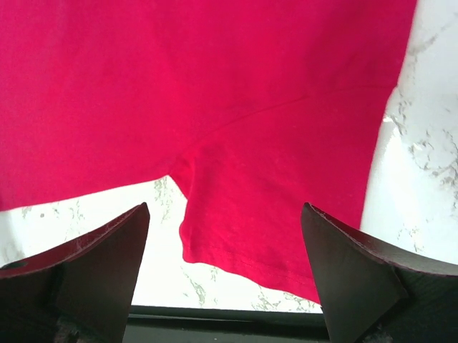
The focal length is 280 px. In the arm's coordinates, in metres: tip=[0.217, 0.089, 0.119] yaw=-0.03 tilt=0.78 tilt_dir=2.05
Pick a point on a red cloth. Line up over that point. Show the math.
Red cloth: at (250, 100)
Going straight down, the gripper lands at: (278, 173)
Offset right in the picture ≈ -0.025 m
Offset up in the picture ≈ 0.062 m
Picture right, in the arm's axes = (cos(yaw), sin(yaw)) = (cos(-0.03), sin(-0.03)) = (1.000, -0.030)
Picture up, in the arm's axes = (-sin(yaw), cos(yaw)) = (0.030, 1.000)
Move = offset right × picture right + offset up × picture up = -0.025 × (1.000, -0.030) + 0.062 × (0.030, 1.000) = (-0.023, 0.063) m
New position = tip + move = (0.217, 0.089) + (-0.023, 0.063) = (0.194, 0.152) m
Length of the move = √((-0.023)² + 0.063²) = 0.067 m
Lined up before the move (within 0.02 m)? 0.067 ≥ 0.02, so no
